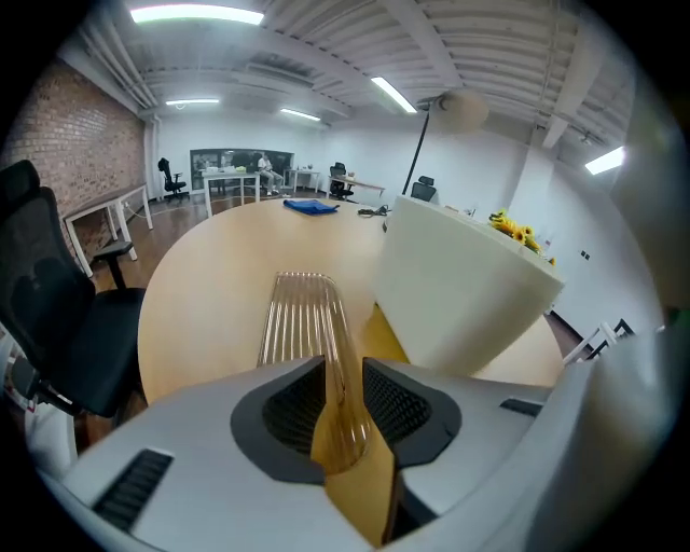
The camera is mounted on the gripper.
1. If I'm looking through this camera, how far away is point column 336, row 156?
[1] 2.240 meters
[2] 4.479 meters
2
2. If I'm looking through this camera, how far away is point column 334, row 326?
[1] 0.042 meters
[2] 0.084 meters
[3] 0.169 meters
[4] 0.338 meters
3
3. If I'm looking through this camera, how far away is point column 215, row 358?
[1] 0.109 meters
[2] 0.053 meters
1
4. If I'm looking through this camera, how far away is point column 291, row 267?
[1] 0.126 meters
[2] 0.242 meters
2
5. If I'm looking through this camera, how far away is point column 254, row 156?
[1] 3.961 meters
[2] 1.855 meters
1
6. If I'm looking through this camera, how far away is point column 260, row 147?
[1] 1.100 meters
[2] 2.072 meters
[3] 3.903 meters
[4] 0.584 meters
3
